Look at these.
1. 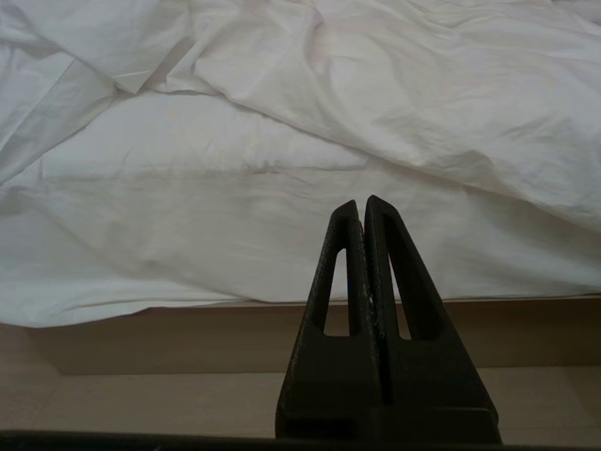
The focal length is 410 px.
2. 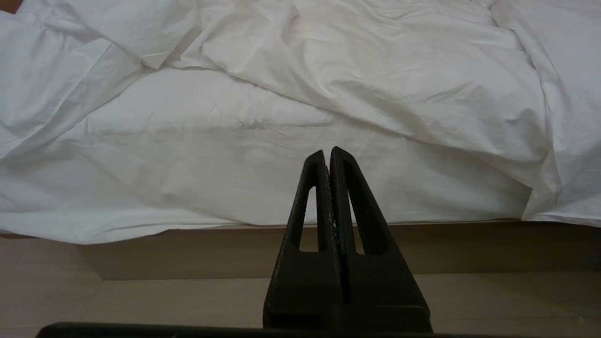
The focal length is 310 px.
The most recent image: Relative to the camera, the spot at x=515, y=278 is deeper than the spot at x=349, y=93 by 352 mm.
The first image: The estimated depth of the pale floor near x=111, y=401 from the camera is 838 mm.
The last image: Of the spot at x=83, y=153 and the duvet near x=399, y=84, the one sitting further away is the spot at x=83, y=153.
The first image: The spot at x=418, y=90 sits 476 mm from the camera.
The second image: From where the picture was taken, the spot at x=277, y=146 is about 521 mm away.
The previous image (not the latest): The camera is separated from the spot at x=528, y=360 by 787 mm.
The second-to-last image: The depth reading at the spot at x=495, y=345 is 753 mm.
